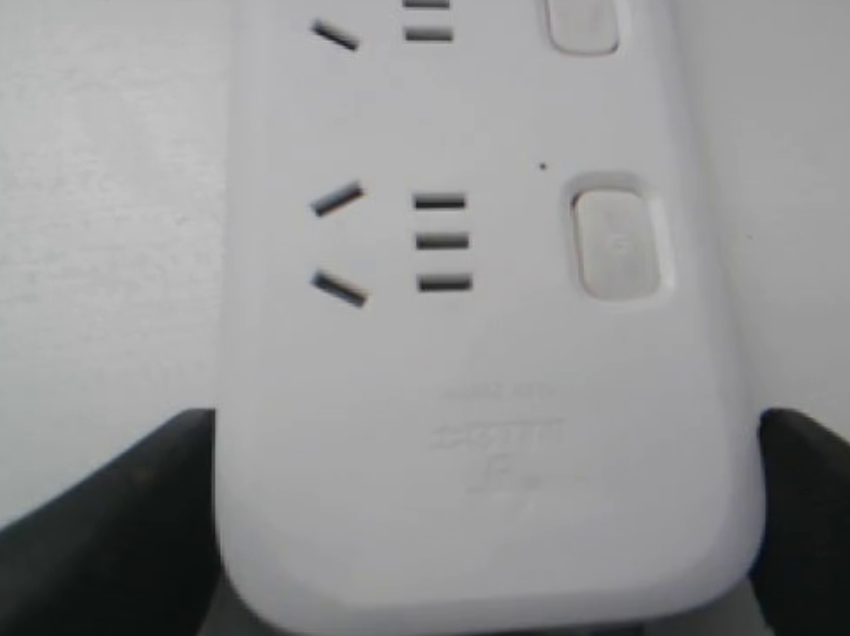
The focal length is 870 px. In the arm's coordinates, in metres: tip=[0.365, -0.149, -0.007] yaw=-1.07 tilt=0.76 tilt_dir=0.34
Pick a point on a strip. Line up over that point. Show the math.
Strip: pixel (473, 333)
Spot straight below the gripper: (497, 507)
Offset right in the image ≈ -0.005 m
Offset up in the image ≈ 0.022 m
Image right, in the arm's axes = (cos(yaw), sin(yaw)) = (cos(-1.07), sin(-1.07)) = (0.480, -0.877)
Image up, in the arm's axes = (-sin(yaw), cos(yaw)) = (0.877, 0.480)
Move = offset right · image right + offset up · image up = -0.005 · (0.480, -0.877) + 0.022 · (0.877, 0.480) = (0.017, 0.015) m
Goal = tip + move = (0.365, -0.149) + (0.017, 0.015) = (0.382, -0.134) m
Length of the move = √(0.017² + 0.015²) = 0.023 m
Lined up before the move (within 0.02 m)? 0.023 ≥ 0.02, so no
